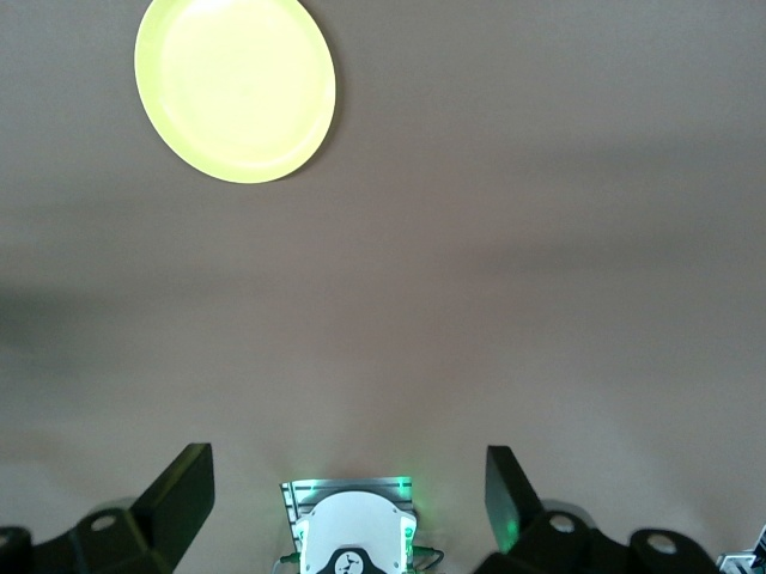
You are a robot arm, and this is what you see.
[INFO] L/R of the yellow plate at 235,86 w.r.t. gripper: Left
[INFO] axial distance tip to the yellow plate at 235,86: 31 centimetres
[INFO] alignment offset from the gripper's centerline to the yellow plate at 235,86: 13 centimetres to the left, then 22 centimetres up
